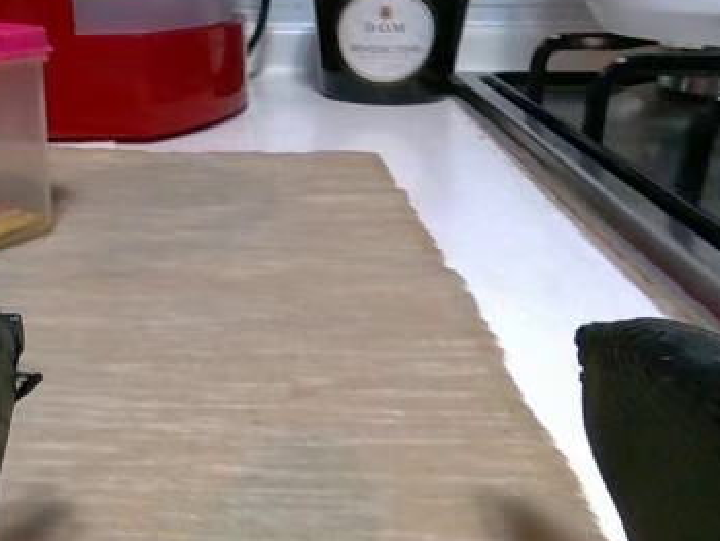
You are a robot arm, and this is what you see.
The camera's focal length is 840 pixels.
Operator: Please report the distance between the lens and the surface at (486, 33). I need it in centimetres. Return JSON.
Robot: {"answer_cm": 59.7}
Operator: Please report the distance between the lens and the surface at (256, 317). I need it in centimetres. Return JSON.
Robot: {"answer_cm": 20.6}
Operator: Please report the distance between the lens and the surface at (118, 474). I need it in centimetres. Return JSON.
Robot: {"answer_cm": 14.2}
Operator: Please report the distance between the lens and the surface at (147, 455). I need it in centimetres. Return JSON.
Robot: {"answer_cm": 14.8}
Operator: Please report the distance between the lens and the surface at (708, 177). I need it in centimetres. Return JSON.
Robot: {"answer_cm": 32.4}
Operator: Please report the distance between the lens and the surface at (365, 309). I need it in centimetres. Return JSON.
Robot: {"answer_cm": 21.4}
